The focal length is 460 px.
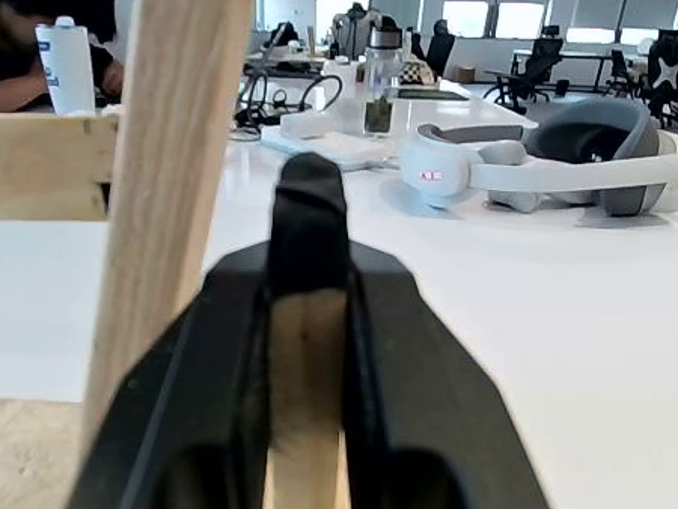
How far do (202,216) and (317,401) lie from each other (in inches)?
1.84

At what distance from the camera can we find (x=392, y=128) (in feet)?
3.00

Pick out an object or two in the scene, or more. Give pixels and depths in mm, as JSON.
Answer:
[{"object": "short crossbar", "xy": [303, 460], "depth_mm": 88}]

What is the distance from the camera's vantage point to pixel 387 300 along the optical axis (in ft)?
0.25

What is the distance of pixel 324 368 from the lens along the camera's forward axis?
8.1 centimetres

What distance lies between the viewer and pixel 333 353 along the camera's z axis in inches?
3.17

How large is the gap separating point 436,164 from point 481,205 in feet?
0.22

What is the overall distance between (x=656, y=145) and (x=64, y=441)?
1.795 ft

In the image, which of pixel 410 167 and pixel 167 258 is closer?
pixel 167 258

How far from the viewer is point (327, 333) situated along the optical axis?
7.9 cm

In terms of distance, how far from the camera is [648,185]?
478 mm

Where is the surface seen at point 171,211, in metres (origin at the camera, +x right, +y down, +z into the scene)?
(-0.036, -0.009, 0.095)

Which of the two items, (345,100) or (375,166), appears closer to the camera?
(375,166)

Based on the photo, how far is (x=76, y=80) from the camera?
0.83 meters

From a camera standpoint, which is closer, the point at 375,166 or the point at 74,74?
the point at 375,166

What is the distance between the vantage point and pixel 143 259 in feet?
0.32

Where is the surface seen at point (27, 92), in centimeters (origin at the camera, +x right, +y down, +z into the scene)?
(-66.2, -34.5, 90.8)

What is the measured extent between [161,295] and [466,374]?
0.219 ft
